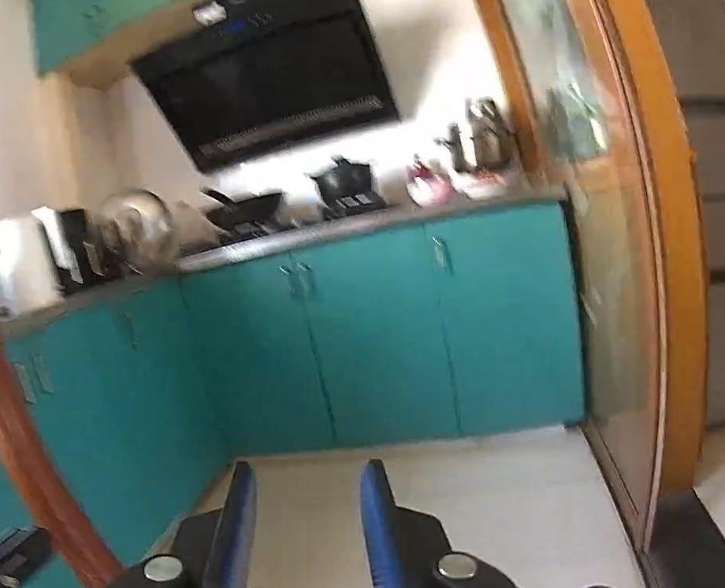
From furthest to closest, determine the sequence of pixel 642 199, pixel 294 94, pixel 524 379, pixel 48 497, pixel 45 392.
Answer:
pixel 294 94 > pixel 524 379 > pixel 45 392 > pixel 642 199 > pixel 48 497

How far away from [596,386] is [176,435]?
129.4 cm

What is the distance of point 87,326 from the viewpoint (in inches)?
43.63

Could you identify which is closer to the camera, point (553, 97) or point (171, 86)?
point (553, 97)

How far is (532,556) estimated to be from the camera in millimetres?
963

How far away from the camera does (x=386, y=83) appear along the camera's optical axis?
5.615 feet

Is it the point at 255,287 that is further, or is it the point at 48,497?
the point at 255,287

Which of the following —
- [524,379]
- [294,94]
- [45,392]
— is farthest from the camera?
[294,94]

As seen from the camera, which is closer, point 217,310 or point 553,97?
point 553,97

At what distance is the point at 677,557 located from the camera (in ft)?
2.583

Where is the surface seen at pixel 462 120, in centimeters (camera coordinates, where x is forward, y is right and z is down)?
(169.6, 37.8, -64.4)

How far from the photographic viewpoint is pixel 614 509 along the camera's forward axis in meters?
1.040

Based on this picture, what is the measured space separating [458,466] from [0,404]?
1351 mm

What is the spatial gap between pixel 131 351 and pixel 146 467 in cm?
33.9

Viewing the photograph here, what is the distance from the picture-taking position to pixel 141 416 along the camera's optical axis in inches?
49.25

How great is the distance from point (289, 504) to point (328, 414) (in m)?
0.335

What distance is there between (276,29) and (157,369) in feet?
4.049

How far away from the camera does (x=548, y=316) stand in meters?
1.398

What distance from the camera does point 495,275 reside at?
55.26 inches

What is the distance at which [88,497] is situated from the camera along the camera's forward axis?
0.970 metres

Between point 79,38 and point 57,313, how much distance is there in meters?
1.306

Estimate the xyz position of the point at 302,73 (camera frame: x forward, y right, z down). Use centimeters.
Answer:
(166.8, -20.4, -82.6)

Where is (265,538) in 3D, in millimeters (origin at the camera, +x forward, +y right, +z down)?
(1215, -264, 682)
